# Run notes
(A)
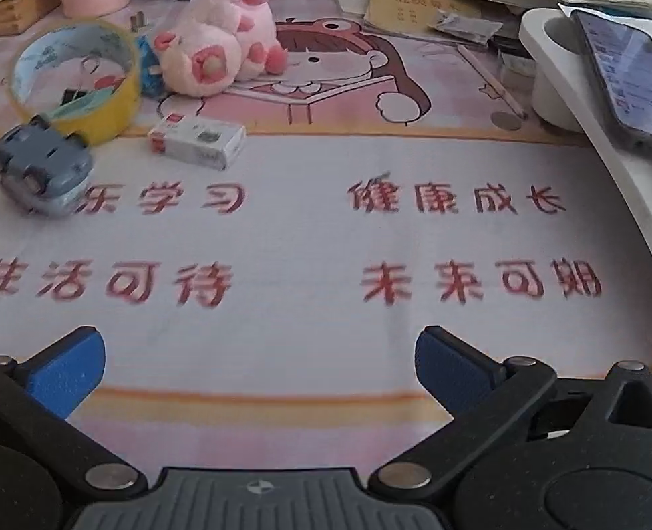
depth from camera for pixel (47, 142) 23.8 cm
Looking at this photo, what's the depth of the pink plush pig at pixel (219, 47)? 32.5 cm
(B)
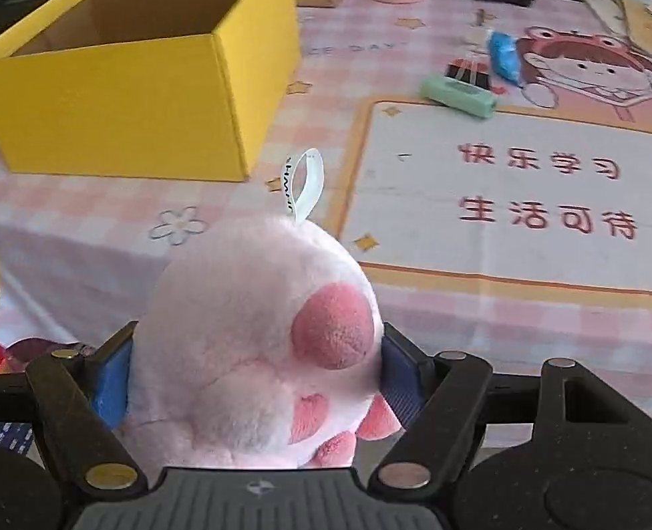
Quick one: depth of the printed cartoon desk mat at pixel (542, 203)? 33.3 cm
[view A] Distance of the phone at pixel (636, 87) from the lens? 26.0 cm
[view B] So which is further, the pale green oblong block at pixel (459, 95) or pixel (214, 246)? The pale green oblong block at pixel (459, 95)
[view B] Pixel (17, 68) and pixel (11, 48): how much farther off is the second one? 5.3 cm
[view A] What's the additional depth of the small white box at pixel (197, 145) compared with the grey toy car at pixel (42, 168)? 6.1 cm
